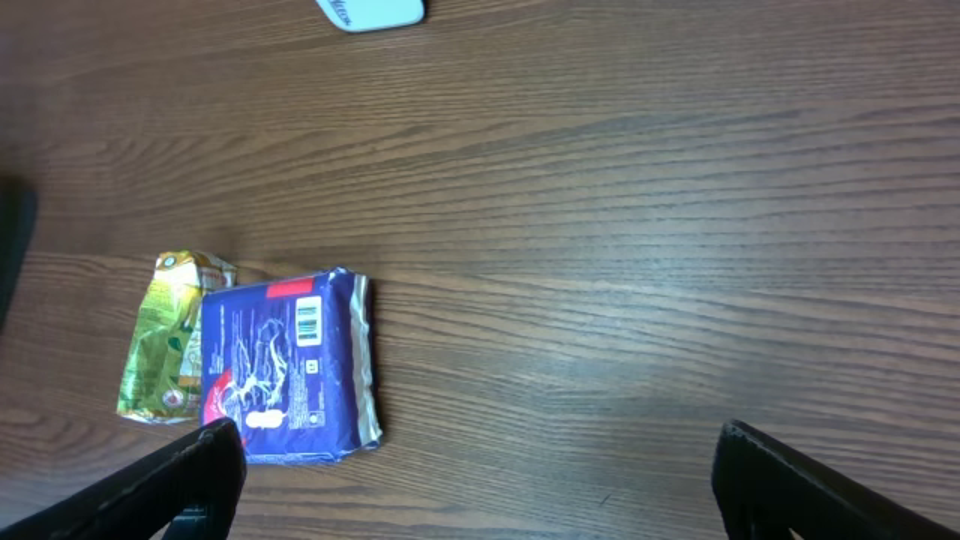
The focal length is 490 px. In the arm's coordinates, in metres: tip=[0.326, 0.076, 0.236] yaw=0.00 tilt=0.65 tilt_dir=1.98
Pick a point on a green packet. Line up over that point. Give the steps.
Green packet: pixel (158, 399)
Going straight down, the gripper lands at: (581, 378)
Gap right in the image ≈ -0.325 m
Gap up in the image ≈ -0.024 m
Image right, in the arm's axes = (cos(yaw), sin(yaw)) = (cos(0.00), sin(0.00)) = (1.000, 0.000)
Image up, in the arm's axes = (-sin(yaw), cos(yaw)) = (0.000, 1.000)
Move = gap right × image right + gap up × image up = -0.325 × (1.000, 0.000) + (-0.024) × (0.000, 1.000) = (-0.325, -0.024) m
Target = tip + move = (0.326, 0.076) + (-0.325, -0.024) = (0.001, 0.052) m
Length of the move = √((-0.325)² + (-0.024)²) = 0.326 m
Lined up before the move (within 0.02 m)? 0.326 ≥ 0.02, so no
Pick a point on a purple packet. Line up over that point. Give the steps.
Purple packet: pixel (285, 336)
Going straight down, the gripper lands at: (581, 378)
Gap right in the image ≈ -0.195 m
Gap up in the image ≈ 0.025 m
Image right, in the arm's axes = (cos(yaw), sin(yaw)) = (cos(0.00), sin(0.00)) = (1.000, 0.000)
Image up, in the arm's axes = (-sin(yaw), cos(yaw)) = (0.000, 1.000)
Move = gap right × image right + gap up × image up = -0.195 × (1.000, 0.000) + 0.025 × (0.000, 1.000) = (-0.195, 0.025) m
Target = tip + move = (0.326, 0.076) + (-0.195, 0.025) = (0.131, 0.101) m
Length of the move = √((-0.195)² + 0.025²) = 0.197 m
Lined up before the move (within 0.02 m)? 0.197 ≥ 0.02, so no
